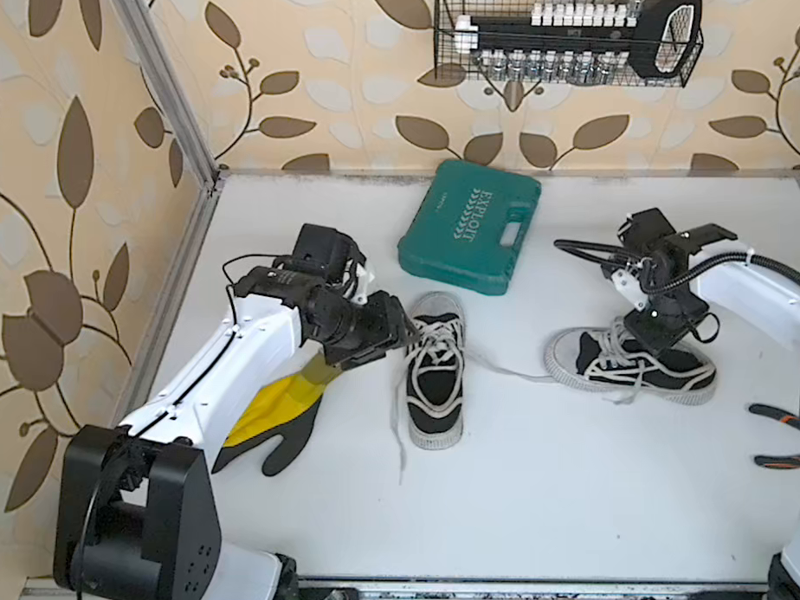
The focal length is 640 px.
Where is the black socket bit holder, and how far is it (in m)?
(654, 35), 0.856 m
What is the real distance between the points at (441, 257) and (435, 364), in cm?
20.6
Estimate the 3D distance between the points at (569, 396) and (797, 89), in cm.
67.7
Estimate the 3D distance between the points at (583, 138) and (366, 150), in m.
0.414
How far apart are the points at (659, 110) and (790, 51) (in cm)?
22.8
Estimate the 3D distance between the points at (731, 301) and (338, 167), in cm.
83.3
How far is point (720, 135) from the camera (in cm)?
119.9
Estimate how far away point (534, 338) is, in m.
1.010
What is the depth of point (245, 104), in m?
1.144
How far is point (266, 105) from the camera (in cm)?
114.1
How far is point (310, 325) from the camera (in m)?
0.633
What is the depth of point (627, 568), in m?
0.781
